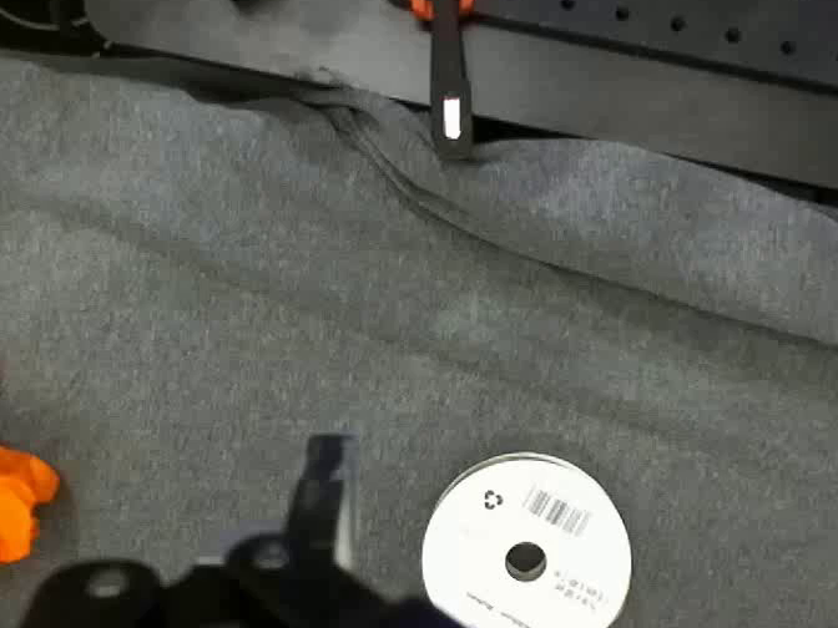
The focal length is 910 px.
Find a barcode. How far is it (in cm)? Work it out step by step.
Location: (546, 505)
Endpoints: (527, 497), (585, 526)
Span in the image = √((585 - 527)² + (526 - 497)²) = 65 px
True span ≈ 3.1 cm
Distance from the camera = focal length · true span / span in the image = 910 · 3.1 / 65 = 43.4 cm
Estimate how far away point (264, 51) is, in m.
0.458
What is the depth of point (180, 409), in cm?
46.8
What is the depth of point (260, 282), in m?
0.456
